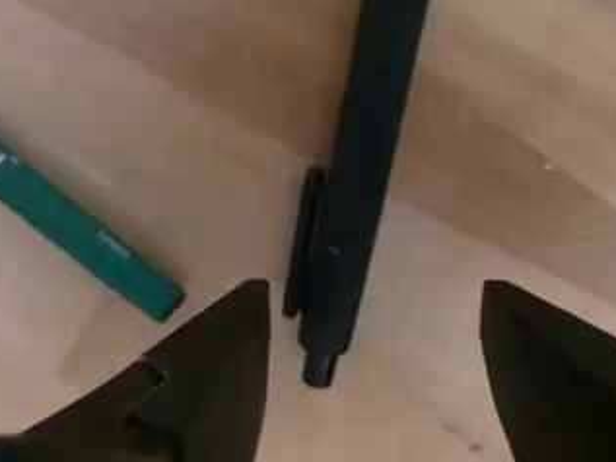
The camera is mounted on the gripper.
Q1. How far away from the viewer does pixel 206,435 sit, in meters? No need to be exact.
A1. 0.07 meters

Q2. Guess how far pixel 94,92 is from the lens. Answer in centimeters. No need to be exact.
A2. 10 centimeters

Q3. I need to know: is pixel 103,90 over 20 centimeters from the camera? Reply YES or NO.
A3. NO

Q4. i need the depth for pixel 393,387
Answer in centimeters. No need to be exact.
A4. 13 centimeters

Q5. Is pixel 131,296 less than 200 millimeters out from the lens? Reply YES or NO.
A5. YES

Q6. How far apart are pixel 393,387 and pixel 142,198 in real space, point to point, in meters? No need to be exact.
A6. 0.06 meters

